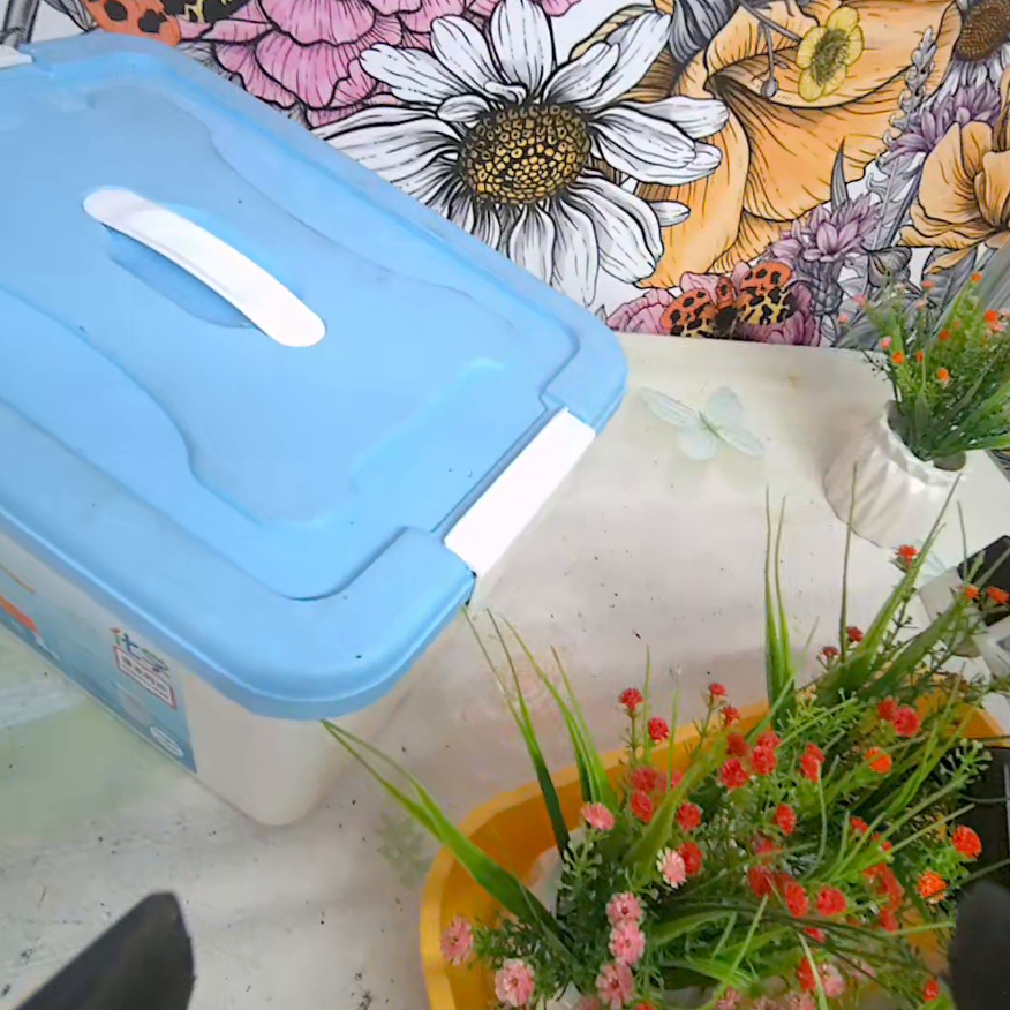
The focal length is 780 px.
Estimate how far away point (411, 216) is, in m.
0.390
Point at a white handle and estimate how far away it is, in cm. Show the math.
Location: (117, 208)
Endpoints: (100, 189), (320, 339)
Size in pixels = sqrt((320 - 100)^2 + (339 - 189)^2) = 266 px
True size: about 11.4 cm
Distance = focal length * true size / size in pixels = 780 * 11.4 / 266 = 33.4 cm
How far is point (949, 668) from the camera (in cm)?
39.8
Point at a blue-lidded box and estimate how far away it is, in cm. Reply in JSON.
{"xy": [217, 409], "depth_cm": 27.3}
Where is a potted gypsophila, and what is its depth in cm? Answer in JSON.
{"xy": [955, 352], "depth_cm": 58.7}
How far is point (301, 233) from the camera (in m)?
0.354
